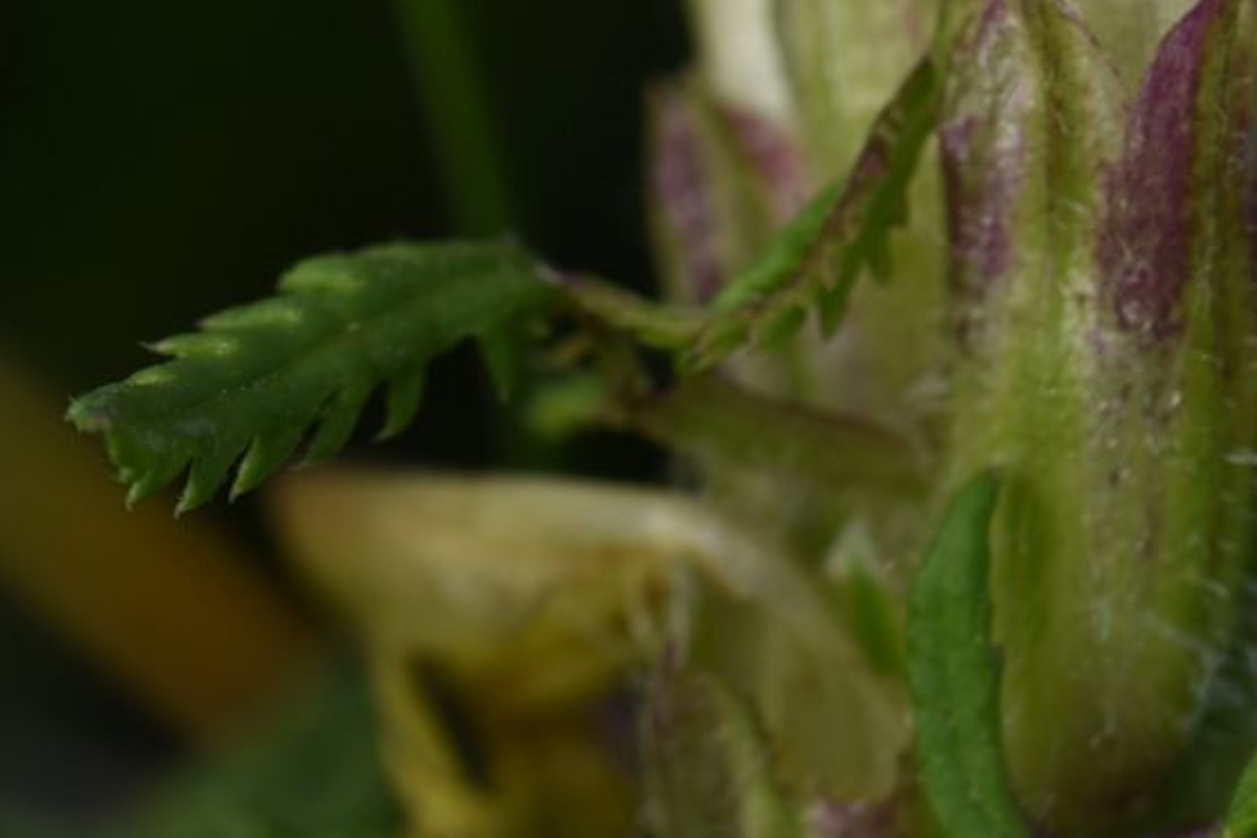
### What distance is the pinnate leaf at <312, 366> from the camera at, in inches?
2.8 inches

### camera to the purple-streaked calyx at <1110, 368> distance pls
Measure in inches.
2.9 inches

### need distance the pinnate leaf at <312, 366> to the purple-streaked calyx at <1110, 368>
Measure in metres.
0.012 metres

